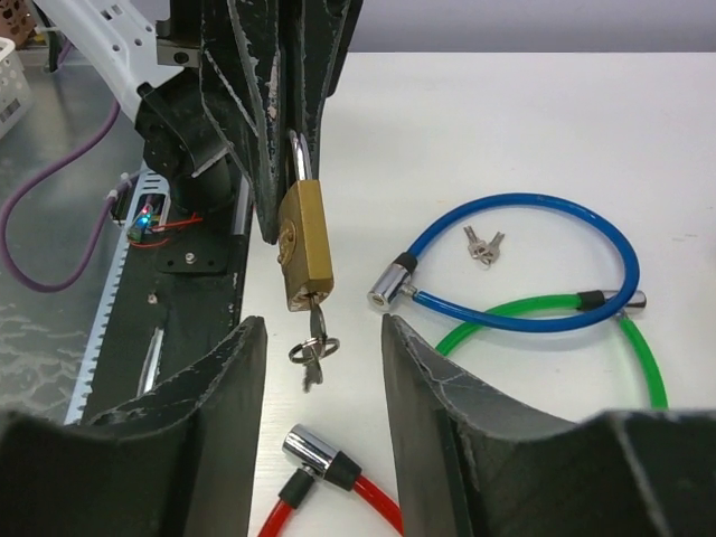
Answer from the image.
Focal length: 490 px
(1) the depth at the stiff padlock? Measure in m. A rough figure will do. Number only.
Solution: 0.14
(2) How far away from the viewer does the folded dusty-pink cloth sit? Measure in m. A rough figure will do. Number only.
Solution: No folded dusty-pink cloth in view.
